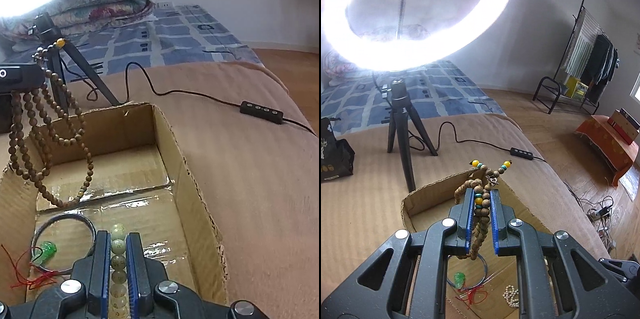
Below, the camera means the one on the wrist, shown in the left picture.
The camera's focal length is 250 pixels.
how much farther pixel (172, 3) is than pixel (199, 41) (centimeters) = 62
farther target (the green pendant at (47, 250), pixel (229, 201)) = pixel (229, 201)
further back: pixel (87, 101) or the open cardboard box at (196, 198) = pixel (87, 101)
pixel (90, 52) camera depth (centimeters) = 74
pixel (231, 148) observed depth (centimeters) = 32
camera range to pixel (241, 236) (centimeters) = 22
